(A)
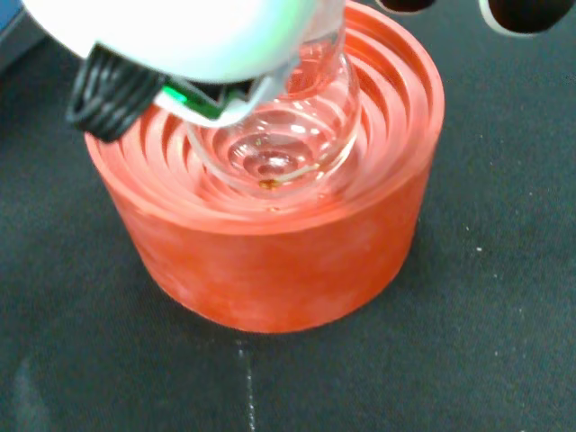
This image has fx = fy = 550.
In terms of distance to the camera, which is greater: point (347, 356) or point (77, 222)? point (77, 222)
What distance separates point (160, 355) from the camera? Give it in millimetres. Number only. 155
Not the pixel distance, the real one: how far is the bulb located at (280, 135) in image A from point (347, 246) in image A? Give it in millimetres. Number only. 35
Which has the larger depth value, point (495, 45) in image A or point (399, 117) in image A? point (495, 45) in image A
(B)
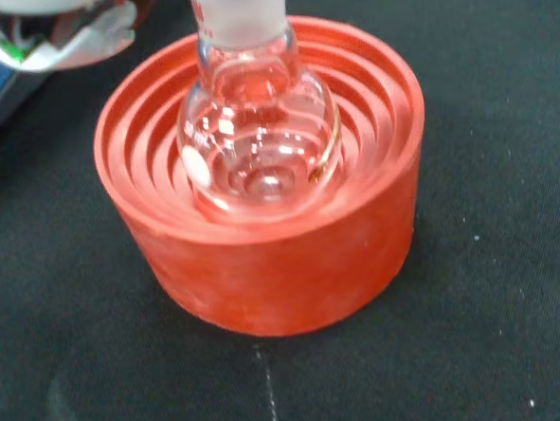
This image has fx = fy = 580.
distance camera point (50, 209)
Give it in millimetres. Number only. 220
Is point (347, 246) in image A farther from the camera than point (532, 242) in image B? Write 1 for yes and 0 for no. 0
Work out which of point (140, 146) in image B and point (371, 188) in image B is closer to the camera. point (371, 188) in image B
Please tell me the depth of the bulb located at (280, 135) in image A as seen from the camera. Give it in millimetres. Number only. 144
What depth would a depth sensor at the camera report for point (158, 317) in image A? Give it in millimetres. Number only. 162
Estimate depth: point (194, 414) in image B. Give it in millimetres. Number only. 164
